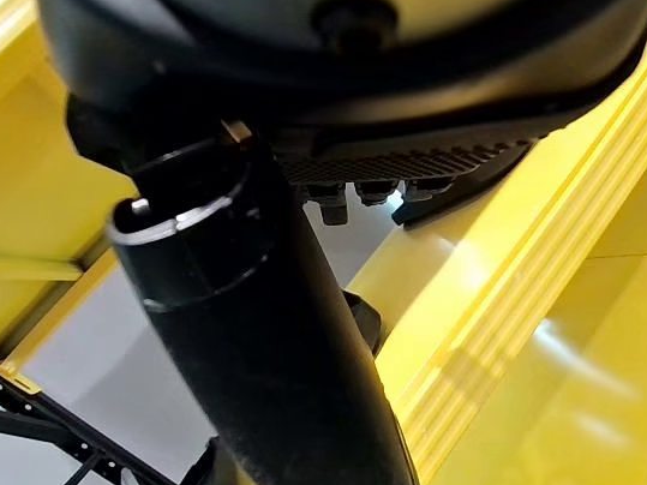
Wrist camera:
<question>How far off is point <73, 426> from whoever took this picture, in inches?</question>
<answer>About 23.5 inches.</answer>
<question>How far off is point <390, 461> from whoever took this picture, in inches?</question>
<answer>About 2.9 inches.</answer>
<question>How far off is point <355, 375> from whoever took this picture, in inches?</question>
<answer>About 2.7 inches.</answer>
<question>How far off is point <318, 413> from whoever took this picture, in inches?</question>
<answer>About 2.5 inches.</answer>
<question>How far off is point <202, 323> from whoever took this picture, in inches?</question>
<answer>About 2.2 inches.</answer>
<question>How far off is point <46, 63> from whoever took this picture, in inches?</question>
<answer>About 10.5 inches.</answer>
